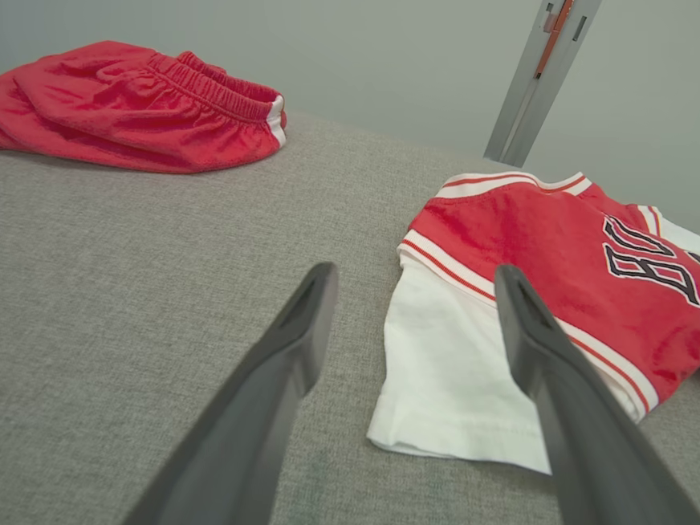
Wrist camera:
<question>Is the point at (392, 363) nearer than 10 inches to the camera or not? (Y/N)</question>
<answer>Y</answer>
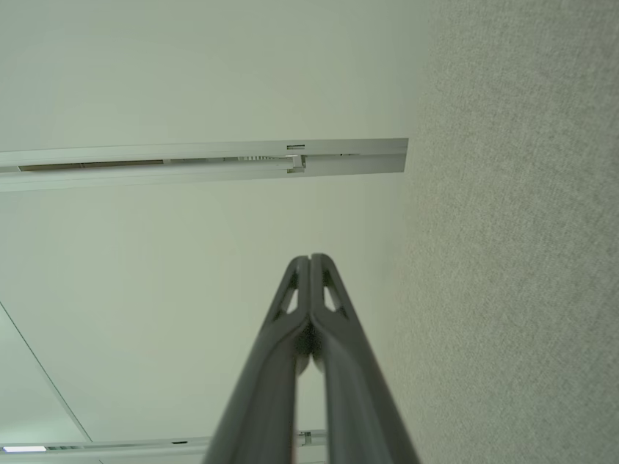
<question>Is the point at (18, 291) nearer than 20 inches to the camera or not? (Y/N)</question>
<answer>N</answer>
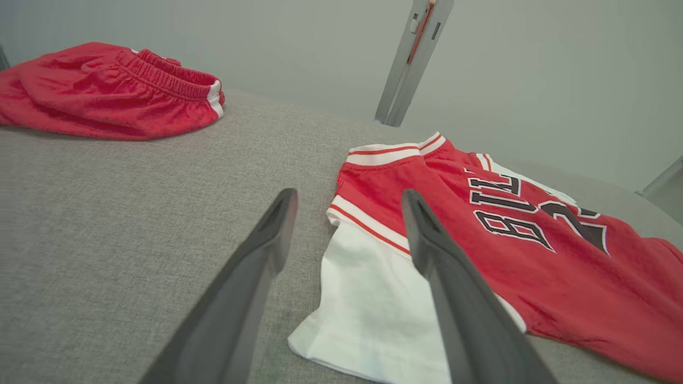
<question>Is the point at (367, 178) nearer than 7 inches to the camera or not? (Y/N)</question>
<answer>N</answer>
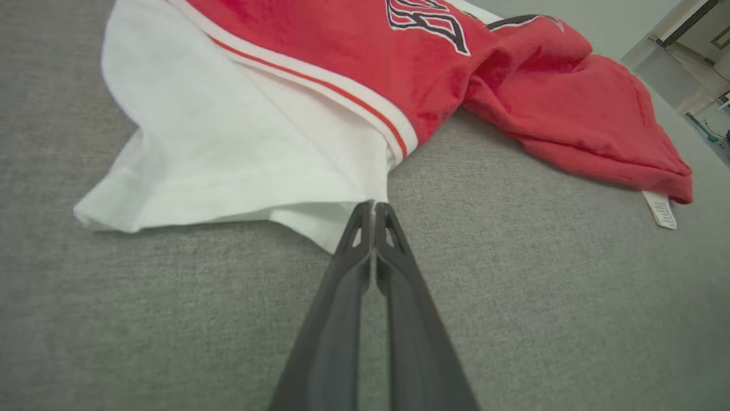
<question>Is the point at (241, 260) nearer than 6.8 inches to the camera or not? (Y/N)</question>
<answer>Y</answer>
